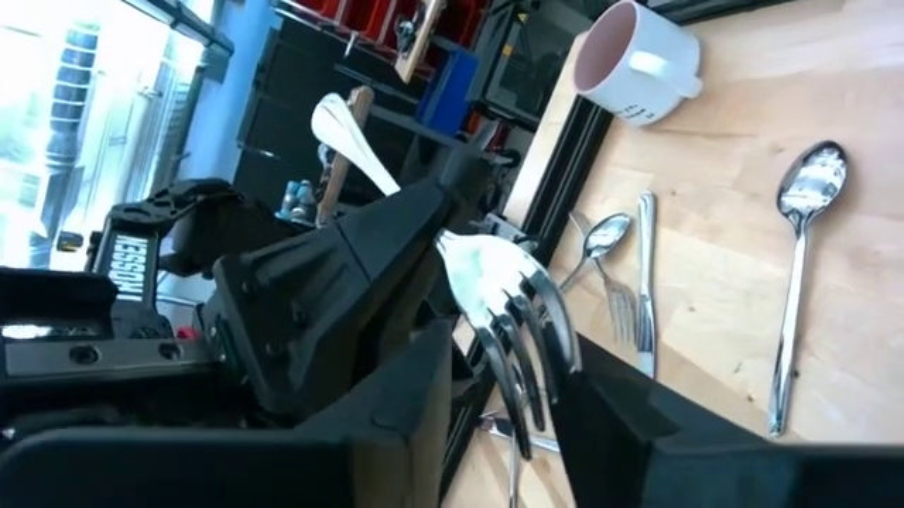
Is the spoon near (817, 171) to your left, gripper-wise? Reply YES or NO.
NO
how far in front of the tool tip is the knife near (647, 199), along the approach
35.0 cm
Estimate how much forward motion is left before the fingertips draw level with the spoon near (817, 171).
22.1 cm
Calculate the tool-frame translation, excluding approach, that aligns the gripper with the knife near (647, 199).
18.4 cm to the right and 5.0 cm down
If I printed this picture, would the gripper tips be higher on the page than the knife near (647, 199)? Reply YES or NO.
NO
